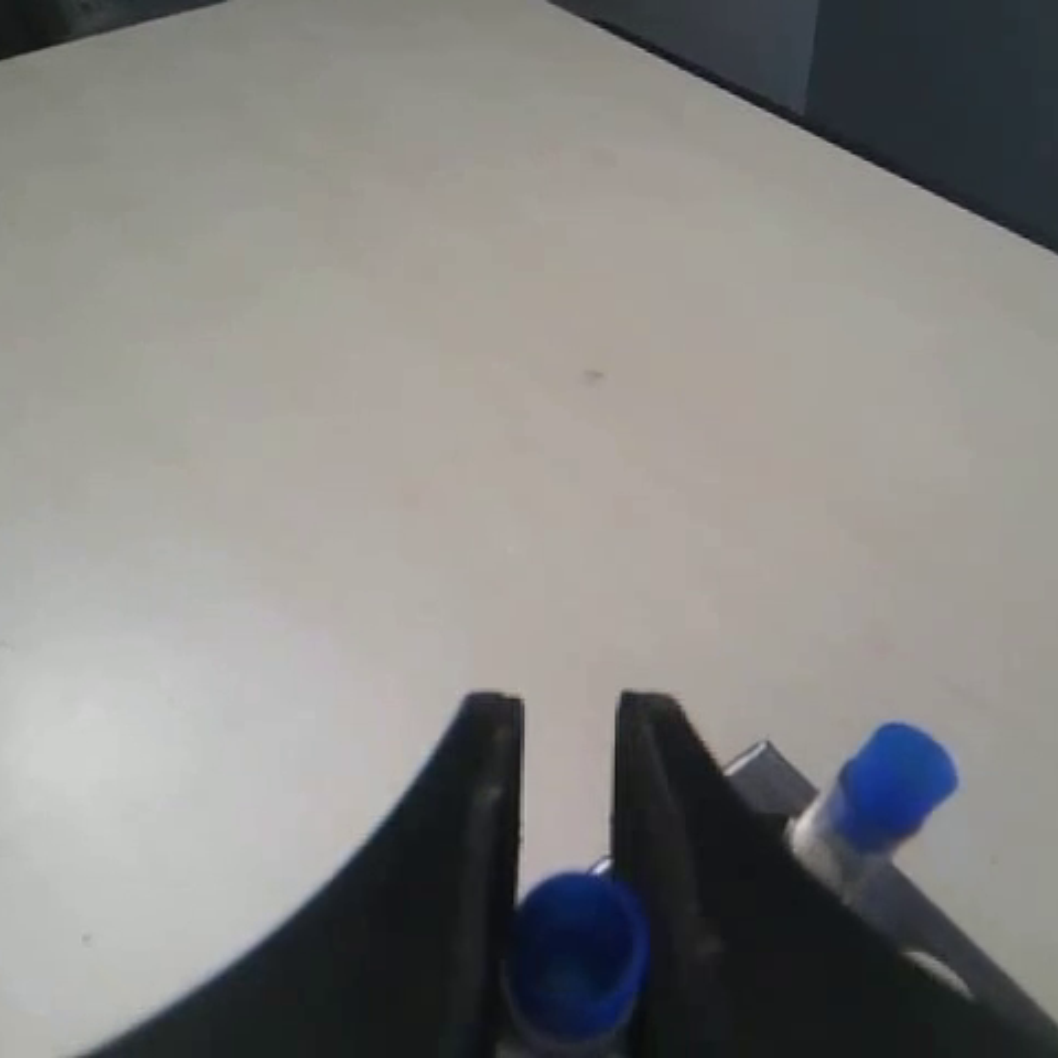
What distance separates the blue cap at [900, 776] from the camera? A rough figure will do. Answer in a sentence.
From the viewpoint of this photo, the blue cap at [900, 776] is 14 centimeters away.
